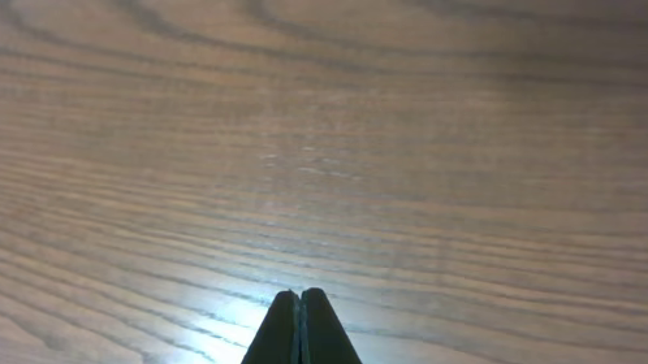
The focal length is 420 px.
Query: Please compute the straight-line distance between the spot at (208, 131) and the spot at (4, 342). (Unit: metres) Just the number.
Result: 0.221
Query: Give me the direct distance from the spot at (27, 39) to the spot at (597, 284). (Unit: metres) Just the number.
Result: 0.391
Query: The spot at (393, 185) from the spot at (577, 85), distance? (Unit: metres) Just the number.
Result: 0.105
